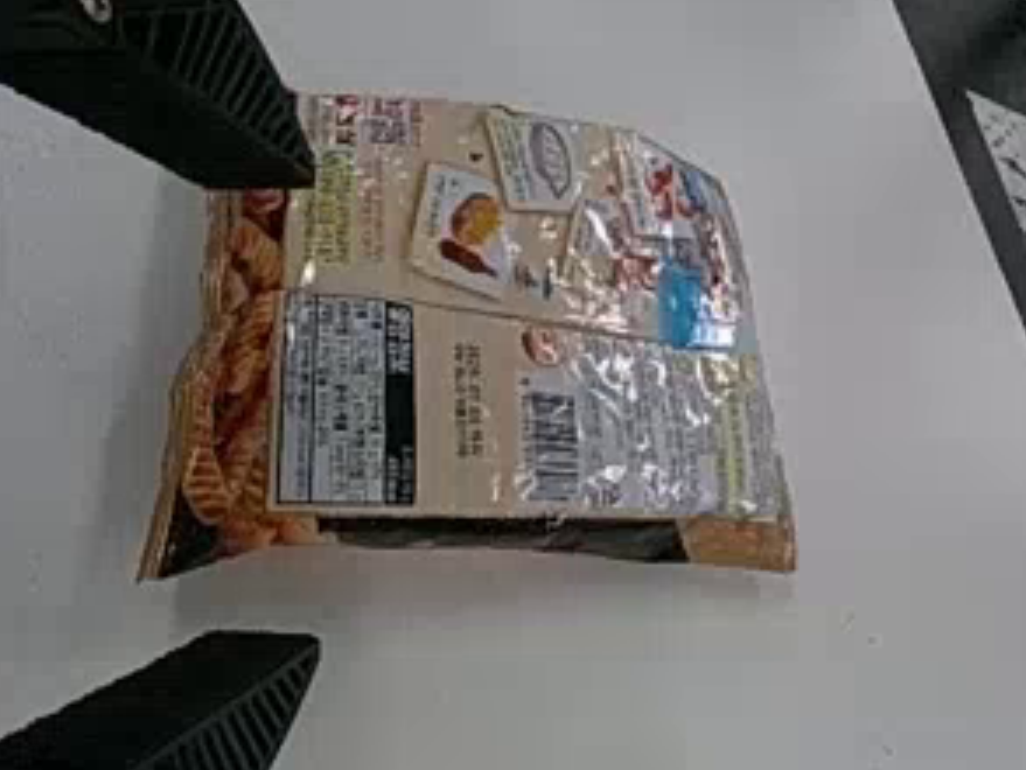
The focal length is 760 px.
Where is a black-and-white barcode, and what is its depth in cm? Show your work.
Position in the image: (548, 411)
Opposite edges: (551, 393), (551, 502)
Apparent span = 502 - 393 = 109 px
Actual span ~ 3.4 cm
Distance = focal length * actual span / apparent span = 760 * 3.4 / 109 = 23.7 cm
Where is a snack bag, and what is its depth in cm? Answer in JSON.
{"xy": [470, 379], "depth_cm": 22.3}
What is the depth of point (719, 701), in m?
0.269
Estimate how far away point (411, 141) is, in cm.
24.7
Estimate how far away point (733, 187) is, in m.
0.401
